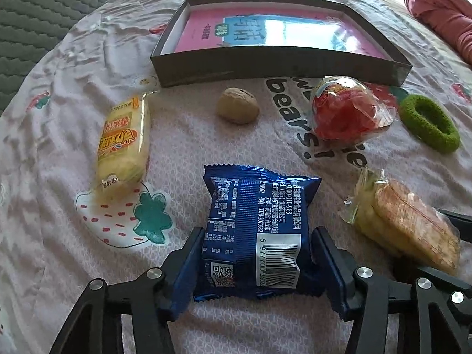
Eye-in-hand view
### In pixel coordinates, is x of the blue snack packet near (x=256, y=248) minus x of the yellow snack bar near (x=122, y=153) positive or negative?
positive

### Which way, left or right, is the wrong direction to pan the camera to centre the yellow snack bar?
right

